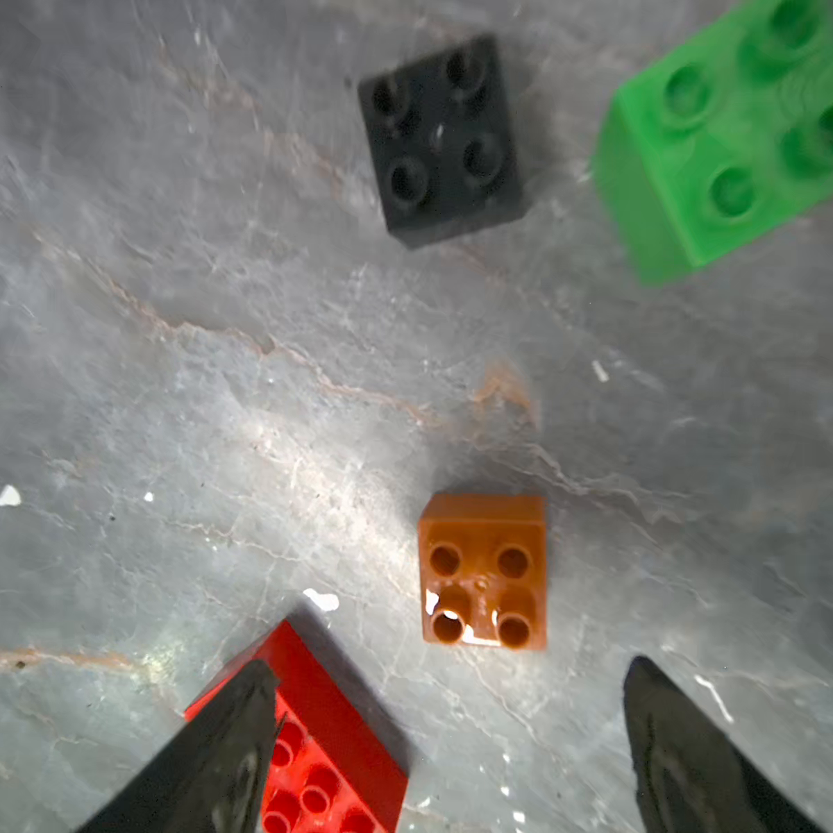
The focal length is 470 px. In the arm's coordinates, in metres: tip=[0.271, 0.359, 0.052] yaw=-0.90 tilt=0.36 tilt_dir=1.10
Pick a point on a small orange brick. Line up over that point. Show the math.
Small orange brick: at (481, 569)
Spot straight below the gripper: (465, 624)
Offset right in the image ~ 0.004 m
Offset up in the image ~ 0.013 m
Image right, in the arm's axes = (cos(yaw), sin(yaw)) = (cos(-0.90), sin(-0.90)) = (0.622, -0.783)
Image up, in the arm's axes = (-sin(yaw), cos(yaw)) = (0.783, 0.622)
Move = offset right * image right + offset up * image up = 0.004 * (0.622, -0.783) + 0.013 * (0.783, 0.622) = (0.013, 0.005) m
Goal = tip + move = (0.271, 0.359) + (0.013, 0.005) = (0.284, 0.364) m
Length of the move = sqrt(0.013**2 + 0.005**2) = 0.014 m
Lined up before the move (within 0.02 m)? 0.014 < 0.02, so yes
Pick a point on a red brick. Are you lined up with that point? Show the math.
Red brick: at (330, 757)
Spot straight below the gripper: (465, 624)
Offset right in the image ~ -0.039 m
Offset up in the image ~ -0.046 m
Image right, in the arm's axes = (cos(yaw), sin(yaw)) = (cos(-0.90), sin(-0.90)) = (0.622, -0.783)
Image up, in the arm's axes = (-sin(yaw), cos(yaw)) = (0.783, 0.622)
Move = offset right * image right + offset up * image up = -0.039 * (0.622, -0.783) + (-0.046) * (0.783, 0.622) = (-0.060, 0.002) m
Goal = tip + move = (0.271, 0.359) + (-0.060, 0.002) = (0.211, 0.361) m
Length of the move = sqrt((-0.060)**2 + 0.002**2) = 0.060 m
Lined up (within 0.02 m)? 0.060 >= 0.02, so no
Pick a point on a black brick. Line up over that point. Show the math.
Black brick: at (443, 137)
Spot straight below the gripper: (465, 624)
Offset right in the image ~ -0.005 m
Offset up in the image ~ 0.105 m
Image right, in the arm's axes = (cos(yaw), sin(yaw)) = (cos(-0.90), sin(-0.90)) = (0.622, -0.783)
Image up, in the arm's axes = (-sin(yaw), cos(yaw)) = (0.783, 0.622)
Move = offset right * image right + offset up * image up = -0.005 * (0.622, -0.783) + 0.105 * (0.783, 0.622) = (0.079, 0.069) m
Goal = tip + move = (0.271, 0.359) + (0.079, 0.069) = (0.350, 0.428) m
Length of the move = sqrt(0.079**2 + 0.069**2) = 0.105 m
Lined up before the move (within 0.02 m)? 0.105 >= 0.02, so no
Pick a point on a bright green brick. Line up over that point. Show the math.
Bright green brick: at (741, 137)
Spot straight below the gripper: (465, 624)
Offset right in the image ~ 0.047 m
Offset up in the image ~ 0.094 m
Image right, in the arm's axes = (cos(yaw), sin(yaw)) = (cos(-0.90), sin(-0.90)) = (0.622, -0.783)
Image up, in the arm's axes = (-sin(yaw), cos(yaw)) = (0.783, 0.622)
Move = offset right * image right + offset up * image up = 0.047 * (0.622, -0.783) + 0.094 * (0.783, 0.622) = (0.103, 0.022) m
Goal = tip + move = (0.271, 0.359) + (0.103, 0.022) = (0.374, 0.381) m
Length of the move = sqrt(0.103**2 + 0.022**2) = 0.105 m
Lined up before the move (within 0.02 m)? 0.105 >= 0.02, so no
